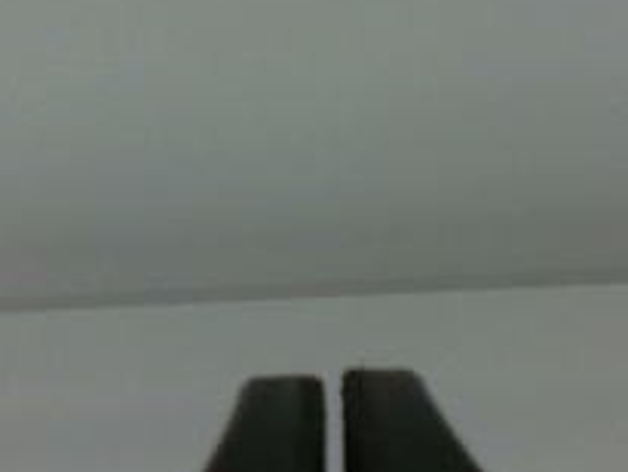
Estimate how far from the lens the point at [203, 354] is.
a: 1.018 m
b: 0.317 m
c: 0.568 m
c
how far away is the point at [114, 7] from the camera in this shot
a: 5.593 m
b: 2.688 m
c: 1.292 m
d: 0.621 m
d
What is the depth value of the point at [598, 243]?
a: 0.447 m
b: 0.675 m
c: 1.018 m
d: 0.296 m
b
Camera-to-point at [320, 225] range?
a: 2.535 m
b: 1.301 m
c: 4.937 m
d: 0.668 m
d
Check the photo: how much farther is the point at [188, 203] than the point at [439, 332]?
a: 0.087 m
b: 0.042 m
a
How far apart are the point at [320, 225] and the point at [203, 354] in real space, point to point?
a: 0.123 m
b: 0.073 m
c: 0.206 m
a
